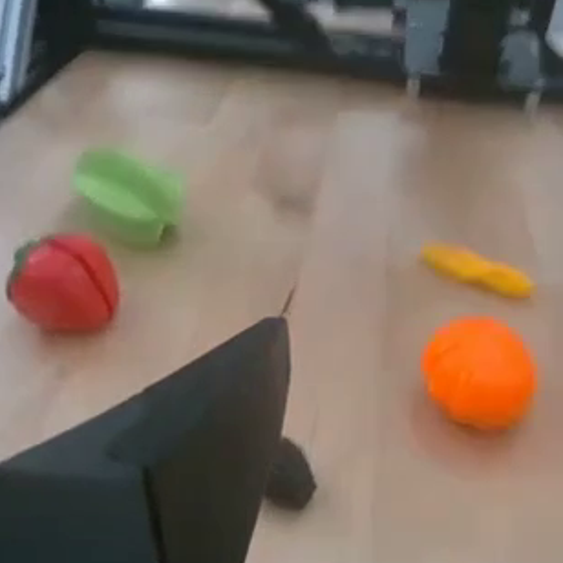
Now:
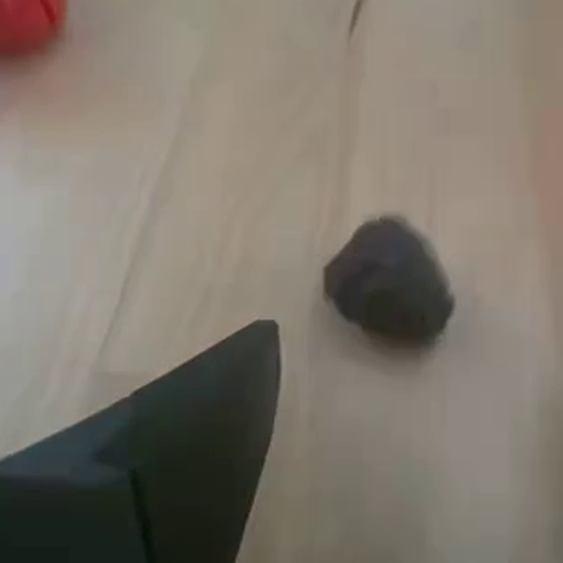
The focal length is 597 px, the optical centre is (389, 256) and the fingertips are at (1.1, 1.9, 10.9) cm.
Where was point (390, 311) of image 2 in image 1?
[280, 489]
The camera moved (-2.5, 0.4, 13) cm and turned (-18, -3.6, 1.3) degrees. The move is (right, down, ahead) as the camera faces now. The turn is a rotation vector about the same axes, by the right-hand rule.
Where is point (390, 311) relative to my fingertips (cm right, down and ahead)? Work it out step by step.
In image 1: (280, 489)
Lens distortion: small
Corrected for the turn = (280, 489) rotated by (18, 3.6, -1.3) degrees = (327, 291)
Parallax in x = 327 - 390 = -63 px
Pixels from centre = 327 - 389 = -62 px
Depth = (focal length * move right - pixels from centre * move ahead) / parallax = (597 * (-2.5) - (-62) * 13) / (-63) = (-1492.5 - (-806)) / (-63) = -686.5 / (-63) = 10.9 cm
Right of the camera = (x - centre x) * depth / focal length = (390 - 389) * 10.9 / 597 = 0.0 cm
Down from the camera = (y - centre y) * depth / focal length = (311 - 256) * 10.9 / 597 = 1.0 cm
Offset = (right, down, depth) - fingertips = (0.0, 1.0, 10.9) - (1.1, 1.9, 10.9) = (-1.1, -0.9, 0.0) cm
Between the fingers? yes
